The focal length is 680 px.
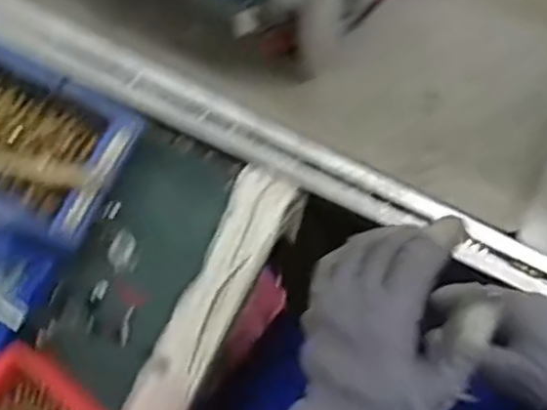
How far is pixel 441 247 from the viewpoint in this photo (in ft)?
1.231

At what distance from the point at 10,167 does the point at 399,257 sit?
0.367 meters

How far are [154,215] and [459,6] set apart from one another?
13.90 inches

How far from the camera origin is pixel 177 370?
59.9 centimetres

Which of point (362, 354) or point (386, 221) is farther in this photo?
point (386, 221)

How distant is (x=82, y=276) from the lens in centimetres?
61.4

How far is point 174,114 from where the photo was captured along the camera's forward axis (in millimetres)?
664

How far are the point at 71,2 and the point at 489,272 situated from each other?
481mm

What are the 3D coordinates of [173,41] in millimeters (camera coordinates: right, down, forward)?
(-98, -160, 668)

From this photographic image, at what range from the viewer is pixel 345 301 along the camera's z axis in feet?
1.236

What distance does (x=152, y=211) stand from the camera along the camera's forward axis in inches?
24.24

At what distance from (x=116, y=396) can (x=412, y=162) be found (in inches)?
12.95

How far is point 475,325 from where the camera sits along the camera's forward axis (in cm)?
36.1

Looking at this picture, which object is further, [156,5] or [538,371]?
[156,5]

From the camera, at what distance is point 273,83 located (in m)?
0.647

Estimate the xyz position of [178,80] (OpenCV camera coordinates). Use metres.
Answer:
(-0.093, -0.122, 0.671)

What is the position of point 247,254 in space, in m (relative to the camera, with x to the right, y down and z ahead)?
(-0.021, 0.041, 0.598)

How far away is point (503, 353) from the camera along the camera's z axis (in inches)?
17.42

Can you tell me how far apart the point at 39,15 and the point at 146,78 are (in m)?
0.129

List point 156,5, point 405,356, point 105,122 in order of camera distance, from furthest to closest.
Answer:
point 156,5 > point 105,122 > point 405,356

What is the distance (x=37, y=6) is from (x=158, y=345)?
0.356m

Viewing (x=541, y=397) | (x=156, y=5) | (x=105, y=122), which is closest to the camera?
(x=541, y=397)

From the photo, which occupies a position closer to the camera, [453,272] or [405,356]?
[405,356]
